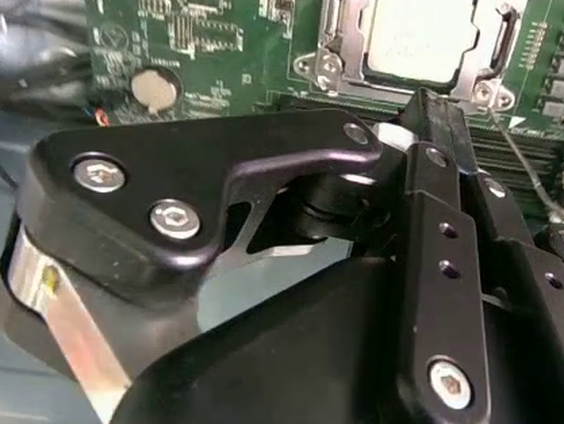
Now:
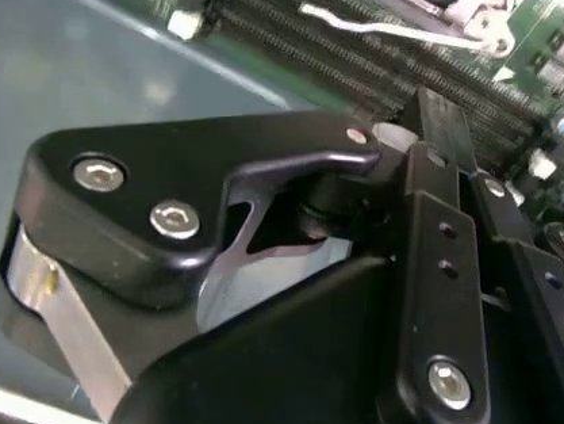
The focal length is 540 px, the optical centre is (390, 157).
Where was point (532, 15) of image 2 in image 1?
[520, 71]
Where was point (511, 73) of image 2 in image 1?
[522, 119]
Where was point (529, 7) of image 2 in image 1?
[515, 67]
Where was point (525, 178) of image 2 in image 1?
[563, 196]
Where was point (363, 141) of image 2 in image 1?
on the gripper
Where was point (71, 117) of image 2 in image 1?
hidden
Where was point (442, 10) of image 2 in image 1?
[448, 93]
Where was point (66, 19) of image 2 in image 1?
hidden
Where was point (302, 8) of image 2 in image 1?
hidden
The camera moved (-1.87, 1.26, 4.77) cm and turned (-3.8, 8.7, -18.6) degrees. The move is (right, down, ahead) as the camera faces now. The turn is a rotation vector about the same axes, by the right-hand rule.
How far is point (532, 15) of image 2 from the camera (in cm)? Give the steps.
In image 1: (520, 71)
Lens distortion: small
With the camera's turn undone = (520, 71) rotated by (3.8, -8.7, 18.6) degrees = (464, 70)
Parallax in x = 464 - 532 = -68 px
Pixels from centre = 464 - 390 = 74 px
Depth = (focal length * move right - pixels from centre * move ahead) / parallax = (540 * (-1.87) - 74 * 4.77) / (-68) = (-1009.8 - 352.98) / (-68) = -1362.78 / (-68) = 20.0 cm
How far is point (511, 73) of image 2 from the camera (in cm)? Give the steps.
In image 1: (522, 119)
Lens distortion: small
With the camera's turn undone = (522, 119) rotated by (3.8, -8.7, 18.6) degrees = (450, 115)
Parallax in x = 450 - 511 = -61 px
Pixels from centre = 450 - 390 = 60 px
Depth = (focal length * move right - pixels from centre * move ahead) / parallax = (540 * (-1.87) - 60 * 4.77) / (-61) = (-1009.8 - 286.2) / (-61) = -1296 / (-61) = 21.2 cm
